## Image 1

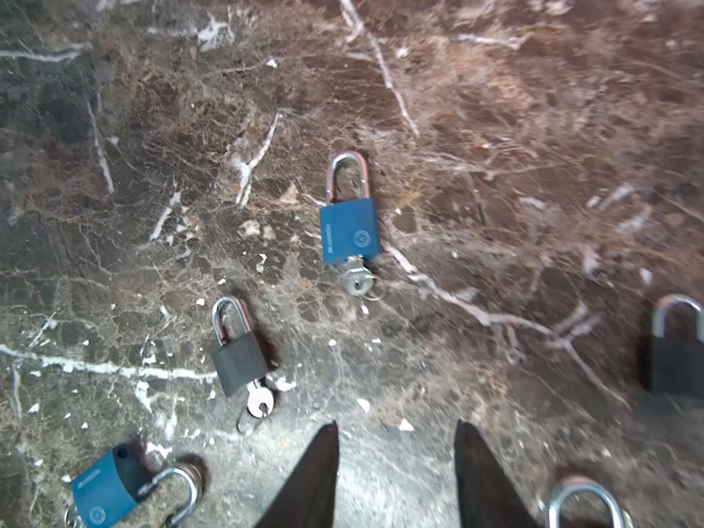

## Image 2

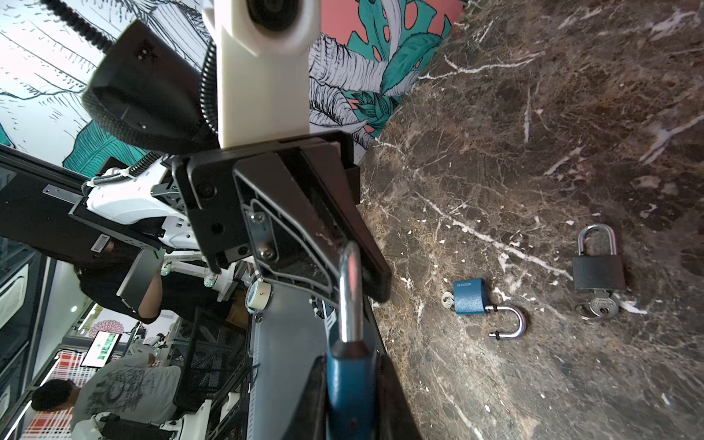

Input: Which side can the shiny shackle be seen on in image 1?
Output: Left
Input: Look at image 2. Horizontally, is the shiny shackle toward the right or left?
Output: Right
